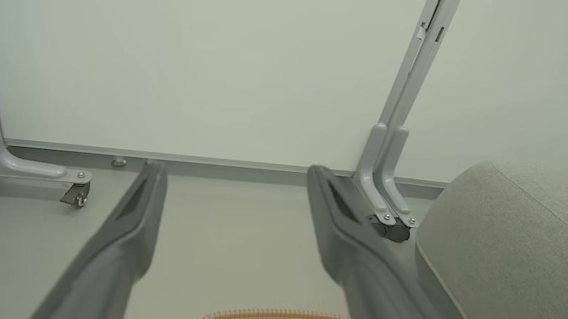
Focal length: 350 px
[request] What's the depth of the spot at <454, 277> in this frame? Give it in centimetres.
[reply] 65.6
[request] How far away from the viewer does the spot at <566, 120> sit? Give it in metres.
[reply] 1.109
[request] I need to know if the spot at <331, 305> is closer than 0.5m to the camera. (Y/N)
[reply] N
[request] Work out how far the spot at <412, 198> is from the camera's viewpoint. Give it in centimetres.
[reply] 113.2
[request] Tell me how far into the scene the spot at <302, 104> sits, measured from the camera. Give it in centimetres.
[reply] 89.0
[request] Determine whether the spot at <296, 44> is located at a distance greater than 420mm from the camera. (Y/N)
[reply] Y
